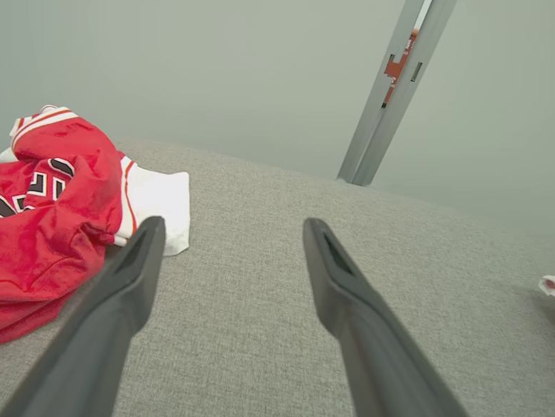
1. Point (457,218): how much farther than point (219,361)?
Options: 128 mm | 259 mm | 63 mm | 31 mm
259 mm
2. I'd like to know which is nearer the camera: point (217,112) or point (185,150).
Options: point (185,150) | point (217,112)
point (185,150)
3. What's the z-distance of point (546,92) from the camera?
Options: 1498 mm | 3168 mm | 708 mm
708 mm
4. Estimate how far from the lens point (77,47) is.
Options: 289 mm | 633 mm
633 mm
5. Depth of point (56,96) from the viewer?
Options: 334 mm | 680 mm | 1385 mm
680 mm
